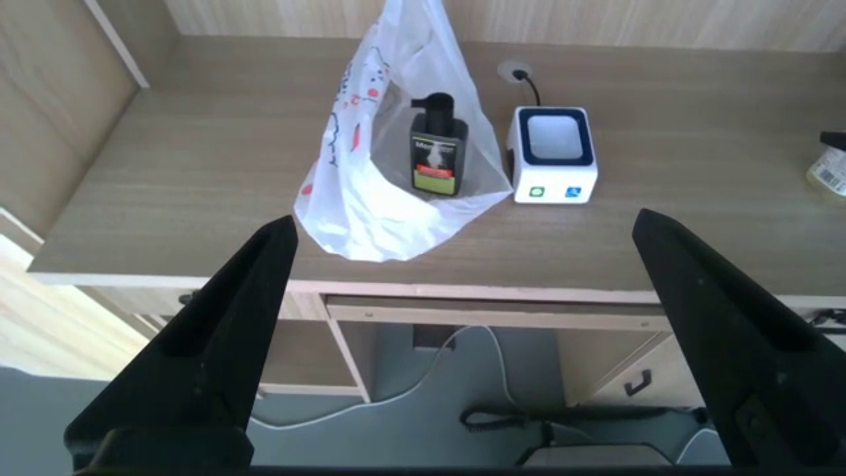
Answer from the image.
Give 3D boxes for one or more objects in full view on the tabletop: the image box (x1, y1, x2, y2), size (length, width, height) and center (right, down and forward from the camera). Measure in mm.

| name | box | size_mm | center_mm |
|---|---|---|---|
| white square device | [506, 107, 597, 204] | [108, 96, 66] | [153, -98, 551] |

